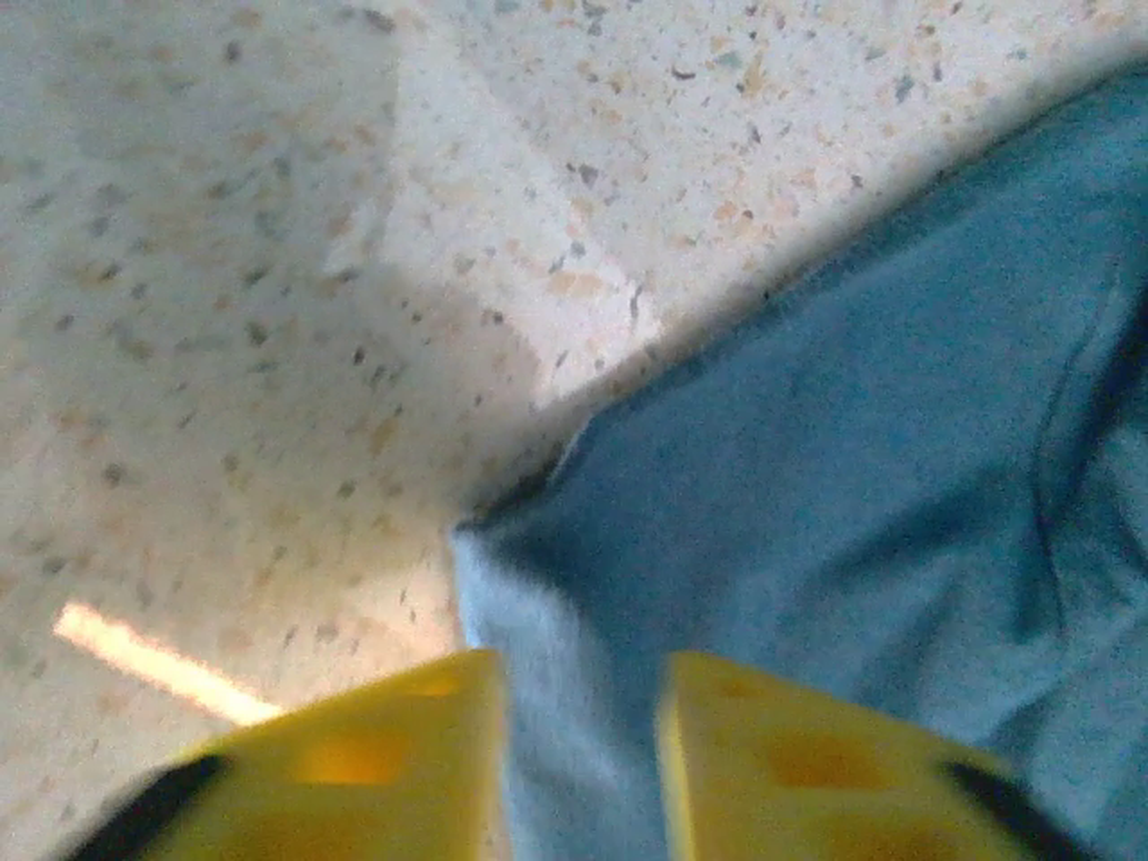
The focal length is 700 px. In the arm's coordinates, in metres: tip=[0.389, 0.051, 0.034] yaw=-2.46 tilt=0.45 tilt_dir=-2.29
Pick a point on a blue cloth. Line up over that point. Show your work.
Blue cloth: at (879, 501)
Going straight down, the gripper lands at: (547, 630)
Gap right in the image ≈ 0.071 m
Gap up in the image ≈ 0.003 m
Image right, in the arm's axes = (cos(yaw), sin(yaw)) = (cos(-2.46), sin(-2.46)) = (-0.777, -0.630)
Image up, in the arm's axes = (-sin(yaw), cos(yaw)) = (0.630, -0.777)
Move = gap right * image right + gap up * image up = 0.071 * (-0.777, -0.630) + 0.003 * (0.630, -0.777) = (-0.053, -0.047) m
Target = tip + move = (0.389, 0.051) + (-0.053, -0.047) = (0.336, 0.004) m
Length of the move = sqrt((-0.053)^2 + (-0.047)^2) = 0.071 m
Lined up before the move (within 0.02 m)? 0.071 >= 0.02, so no
